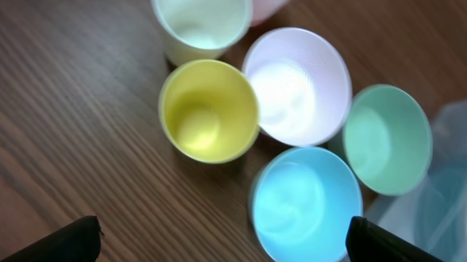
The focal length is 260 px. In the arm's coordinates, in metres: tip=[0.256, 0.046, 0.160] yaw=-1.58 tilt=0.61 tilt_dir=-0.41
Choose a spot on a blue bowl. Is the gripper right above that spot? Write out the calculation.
Blue bowl: pixel (305, 196)
Where the gripper would land: (179, 187)
Offset right in the picture ≈ 0.140 m
Offset up in the picture ≈ -0.012 m
Picture right, in the arm's axes = (cos(yaw), sin(yaw)) = (cos(-1.58), sin(-1.58)) = (-0.009, -1.000)
Picture up, in the arm's axes = (-sin(yaw), cos(yaw)) = (1.000, -0.009)
Move = offset right · picture right + offset up · picture up = 0.140 · (-0.009, -1.000) + (-0.012) · (1.000, -0.009) = (-0.013, -0.140) m
Goal = tip + move = (0.256, 0.046) + (-0.013, -0.140) = (0.243, -0.094) m
Distance to move = √((-0.013)² + (-0.140)²) = 0.141 m
Lined up (within 0.02 m)? 0.141 ≥ 0.02, so no
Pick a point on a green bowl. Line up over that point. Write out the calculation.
Green bowl: pixel (387, 140)
Where the gripper would land: (179, 187)
Offset right in the picture ≈ 0.260 m
Offset up in the picture ≈ 0.056 m
Picture right, in the arm's axes = (cos(yaw), sin(yaw)) = (cos(-1.58), sin(-1.58)) = (-0.009, -1.000)
Picture up, in the arm's axes = (-sin(yaw), cos(yaw)) = (1.000, -0.009)
Move = offset right · picture right + offset up · picture up = 0.260 · (-0.009, -1.000) + 0.056 · (1.000, -0.009) = (0.054, -0.261) m
Goal = tip + move = (0.256, 0.046) + (0.054, -0.261) = (0.310, -0.215) m
Distance to move = √(0.054² + (-0.261)²) = 0.267 m
Lined up to begin with (within 0.02 m)? 0.267 ≥ 0.02, so no
